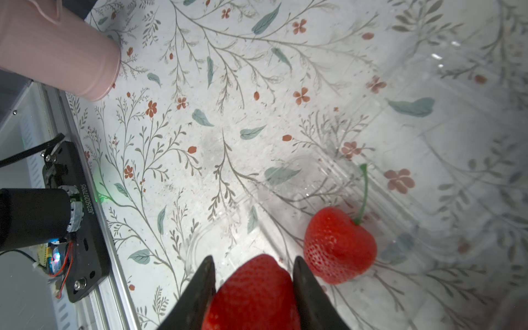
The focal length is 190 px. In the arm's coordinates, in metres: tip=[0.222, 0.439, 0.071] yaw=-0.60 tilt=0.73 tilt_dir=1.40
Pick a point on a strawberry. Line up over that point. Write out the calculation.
Strawberry: pixel (340, 244)
Where the gripper would land: (256, 267)
Offset right in the image ≈ 0.041 m
Offset up in the image ≈ 0.007 m
Image right, in the arm's axes = (cos(yaw), sin(yaw)) = (cos(-0.60), sin(-0.60)) = (0.825, -0.565)
Image up, in the arm's axes = (-sin(yaw), cos(yaw)) = (0.565, 0.825)
Move = offset right * image right + offset up * image up = 0.041 * (0.825, -0.565) + 0.007 * (0.565, 0.825) = (0.038, -0.017) m
New position = tip + move = (0.222, 0.439) + (0.038, -0.017) = (0.260, 0.422) m
Distance to move = sqrt(0.038^2 + (-0.017)^2) = 0.042 m
Lined up to begin with (within 0.02 m)? 0.042 >= 0.02, so no
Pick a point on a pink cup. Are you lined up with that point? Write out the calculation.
Pink cup: pixel (54, 49)
Where the gripper would land: (256, 267)
Offset right in the image ≈ -0.235 m
Offset up in the image ≈ 0.180 m
Image right, in the arm's axes = (cos(yaw), sin(yaw)) = (cos(-0.60), sin(-0.60)) = (0.825, -0.565)
Image up, in the arm's axes = (-sin(yaw), cos(yaw)) = (0.565, 0.825)
Move = offset right * image right + offset up * image up = -0.235 * (0.825, -0.565) + 0.180 * (0.565, 0.825) = (-0.092, 0.281) m
New position = tip + move = (0.222, 0.439) + (-0.092, 0.281) = (0.130, 0.720) m
Distance to move = sqrt((-0.092)^2 + 0.281^2) = 0.296 m
Lined up (within 0.02 m)? 0.296 >= 0.02, so no
